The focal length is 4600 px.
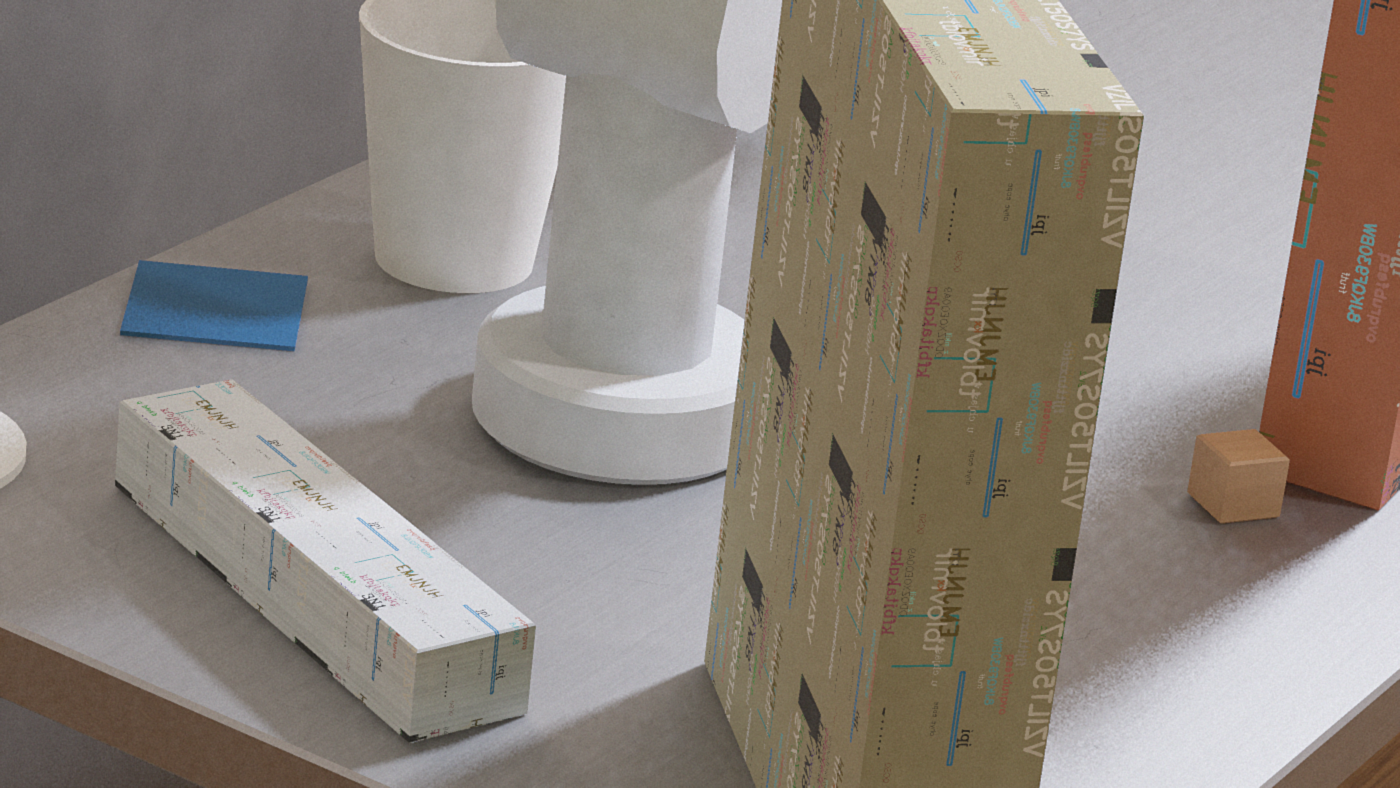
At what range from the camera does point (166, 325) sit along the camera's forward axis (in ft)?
5.777

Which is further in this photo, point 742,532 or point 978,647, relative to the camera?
point 742,532

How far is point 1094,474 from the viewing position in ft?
5.681

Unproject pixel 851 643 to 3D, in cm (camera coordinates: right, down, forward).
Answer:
(4.5, 7.5, 137.7)

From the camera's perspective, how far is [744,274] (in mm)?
1866

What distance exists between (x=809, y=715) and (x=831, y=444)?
0.088 m

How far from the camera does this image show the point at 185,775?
4.976 ft

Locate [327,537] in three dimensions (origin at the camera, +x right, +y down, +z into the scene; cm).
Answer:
(-12.5, 4.8, 154.6)

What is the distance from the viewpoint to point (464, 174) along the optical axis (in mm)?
1791

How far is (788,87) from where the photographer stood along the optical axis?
4.772 ft

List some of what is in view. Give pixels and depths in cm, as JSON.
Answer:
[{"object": "block", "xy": [1238, 476], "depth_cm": 169.7}, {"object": "box", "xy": [326, 560], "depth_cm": 153.1}]

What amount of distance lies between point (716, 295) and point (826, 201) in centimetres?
29.1

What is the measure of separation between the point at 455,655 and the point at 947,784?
0.196 meters

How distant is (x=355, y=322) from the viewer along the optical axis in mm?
1786

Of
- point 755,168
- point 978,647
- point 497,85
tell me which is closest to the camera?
point 978,647

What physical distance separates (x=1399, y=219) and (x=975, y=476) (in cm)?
40.5

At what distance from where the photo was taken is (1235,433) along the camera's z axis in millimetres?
1716

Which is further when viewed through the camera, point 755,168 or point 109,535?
point 755,168
